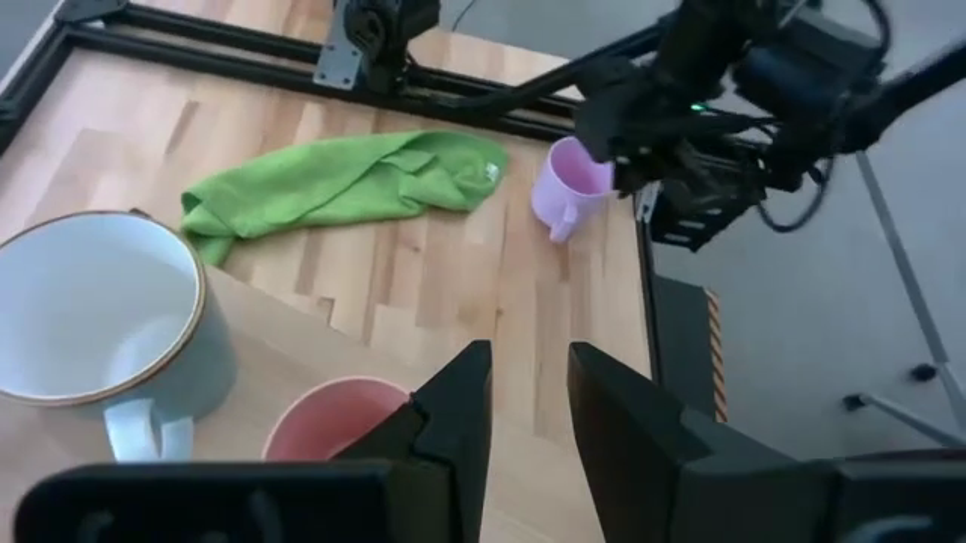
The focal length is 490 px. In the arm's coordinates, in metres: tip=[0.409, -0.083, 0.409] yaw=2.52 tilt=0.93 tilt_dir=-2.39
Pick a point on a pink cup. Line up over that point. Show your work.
Pink cup: pixel (343, 408)
Going straight down, the gripper lands at: (389, 525)
Gap right in the image ≈ -0.045 m
Gap up in the image ≈ 0.033 m
Image right, in the arm's axes = (cos(yaw), sin(yaw)) = (cos(2.52), sin(2.52)) = (-0.813, 0.582)
Image up, in the arm's axes = (-sin(yaw), cos(yaw)) = (-0.582, -0.813)
Move = gap right × image right + gap up × image up = -0.045 × (-0.813, 0.582) + 0.033 × (-0.582, -0.813) = (0.017, -0.053) m
Goal = tip + move = (0.409, -0.083) + (0.017, -0.053) = (0.426, -0.136) m
Distance to move = √(0.017² + (-0.053)²) = 0.056 m
Already lined up (within 0.02 m)? 0.056 ≥ 0.02, so no
